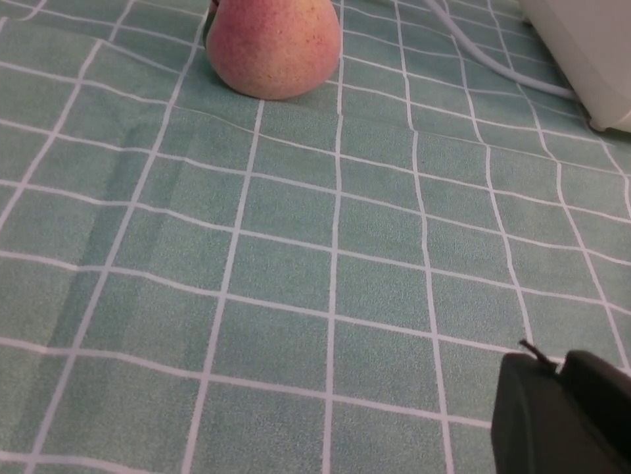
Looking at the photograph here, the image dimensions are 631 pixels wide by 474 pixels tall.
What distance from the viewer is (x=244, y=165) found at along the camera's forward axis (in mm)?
309

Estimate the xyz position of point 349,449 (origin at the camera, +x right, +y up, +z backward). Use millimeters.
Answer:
(12, -77, -214)

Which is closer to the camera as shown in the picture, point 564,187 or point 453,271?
point 453,271

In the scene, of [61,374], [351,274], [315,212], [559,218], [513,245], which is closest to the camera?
[61,374]

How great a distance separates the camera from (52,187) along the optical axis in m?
0.267

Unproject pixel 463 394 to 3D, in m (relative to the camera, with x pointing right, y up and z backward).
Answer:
(0.061, -0.065, -0.245)

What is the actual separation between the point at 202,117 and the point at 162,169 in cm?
4.9

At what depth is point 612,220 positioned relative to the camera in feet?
1.207

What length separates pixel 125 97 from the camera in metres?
0.324

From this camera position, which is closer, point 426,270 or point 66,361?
point 66,361

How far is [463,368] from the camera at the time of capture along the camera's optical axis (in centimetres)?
25.4

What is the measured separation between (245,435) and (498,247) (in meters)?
0.177

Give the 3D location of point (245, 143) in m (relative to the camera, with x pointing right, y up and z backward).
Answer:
(-0.038, 0.050, -0.320)

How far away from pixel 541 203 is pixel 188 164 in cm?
21.0

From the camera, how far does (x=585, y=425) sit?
0.090 m

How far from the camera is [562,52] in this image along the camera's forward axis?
0.467m

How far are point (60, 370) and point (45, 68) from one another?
189 millimetres

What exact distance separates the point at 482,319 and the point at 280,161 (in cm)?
13.2

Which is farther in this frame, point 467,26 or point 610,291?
point 467,26

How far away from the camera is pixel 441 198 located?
1.103ft

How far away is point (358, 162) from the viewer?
1.115ft

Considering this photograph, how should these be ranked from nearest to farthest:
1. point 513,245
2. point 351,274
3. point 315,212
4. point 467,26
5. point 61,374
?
1. point 61,374
2. point 351,274
3. point 315,212
4. point 513,245
5. point 467,26

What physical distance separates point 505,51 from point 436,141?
184 millimetres
